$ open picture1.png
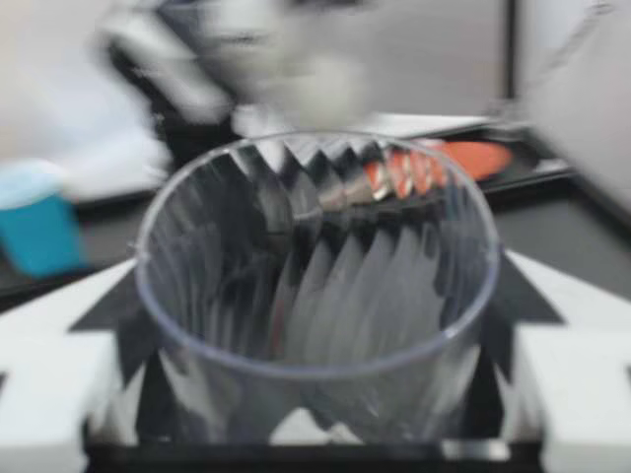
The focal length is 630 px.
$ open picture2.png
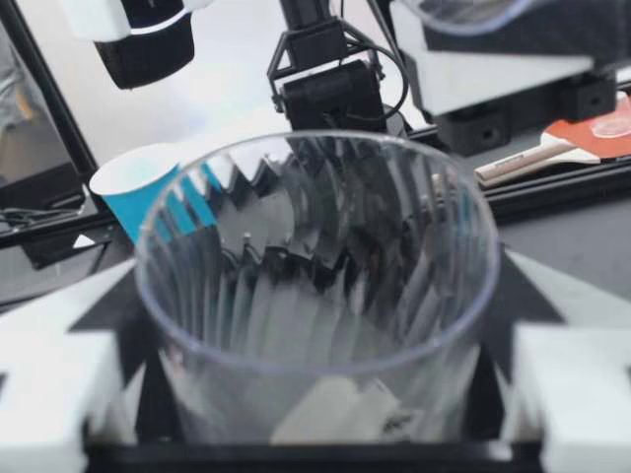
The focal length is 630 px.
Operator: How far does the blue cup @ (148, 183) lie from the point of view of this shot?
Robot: 0.584 m
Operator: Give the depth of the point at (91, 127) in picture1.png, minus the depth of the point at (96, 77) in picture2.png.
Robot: 0.190 m
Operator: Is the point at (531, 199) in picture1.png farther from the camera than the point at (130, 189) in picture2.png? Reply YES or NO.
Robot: YES
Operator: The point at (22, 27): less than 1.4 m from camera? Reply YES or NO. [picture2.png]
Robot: YES
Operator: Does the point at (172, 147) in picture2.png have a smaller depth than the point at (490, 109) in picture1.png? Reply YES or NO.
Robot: YES
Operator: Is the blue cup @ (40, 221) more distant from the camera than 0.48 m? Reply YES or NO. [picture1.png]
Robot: YES
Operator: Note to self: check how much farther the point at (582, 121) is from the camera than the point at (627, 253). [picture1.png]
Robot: 0.146 m
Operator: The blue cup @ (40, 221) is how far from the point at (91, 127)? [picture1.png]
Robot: 0.296 m
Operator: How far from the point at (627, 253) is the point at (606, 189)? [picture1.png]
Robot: 0.127 m
